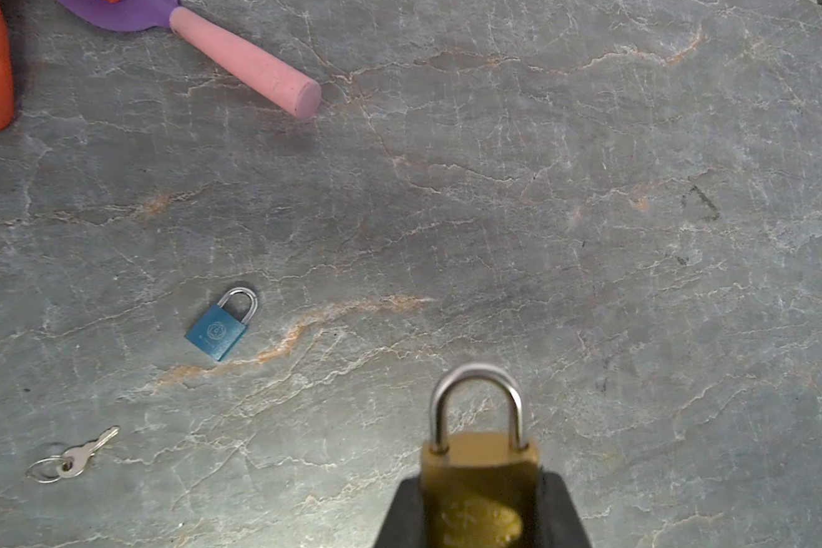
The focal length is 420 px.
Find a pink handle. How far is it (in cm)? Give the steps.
Pixel: (246, 58)
Endpoints: (169, 19), (318, 106)
Span in pixels = √((318 − 169)² + (106 − 19)²) = 173 px
Physical span ≈ 10.6 cm
Distance = focal length × physical span / span in pixels = 420 × 10.6 / 173 = 25.7 cm
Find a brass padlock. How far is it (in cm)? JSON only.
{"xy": [477, 499], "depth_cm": 8.3}
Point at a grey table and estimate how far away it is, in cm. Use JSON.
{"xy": [513, 155], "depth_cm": 35.7}
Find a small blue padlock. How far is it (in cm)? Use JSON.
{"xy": [221, 327], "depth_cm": 25.7}
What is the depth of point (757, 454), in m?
0.396
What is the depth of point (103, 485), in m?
0.235
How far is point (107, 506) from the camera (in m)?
0.234
